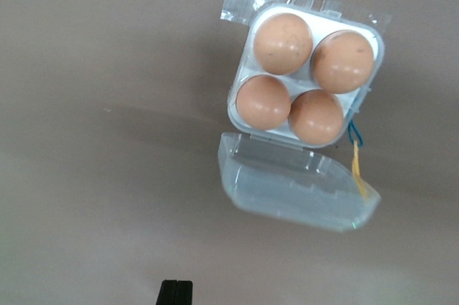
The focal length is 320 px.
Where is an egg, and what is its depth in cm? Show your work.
Location: (282, 45)
Edge pixels: (253, 51), (311, 37)
Apparent span = √((311 - 253)² + (51 - 37)²) = 60 px
True span ≈ 4.1 cm
Distance = focal length · true span / apparent span = 320 · 4.1 / 60 = 21.9 cm
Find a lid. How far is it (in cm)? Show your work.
Location: (272, 179)
Edge pixels: (221, 167), (377, 203)
Apparent span = √((377 - 221)² + (203 - 167)²) = 160 px
True span ≈ 12.9 cm
Distance = focal length · true span / apparent span = 320 · 12.9 / 160 = 25.8 cm
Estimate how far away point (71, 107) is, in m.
0.308
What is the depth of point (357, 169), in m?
0.304
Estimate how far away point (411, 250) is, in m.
0.394
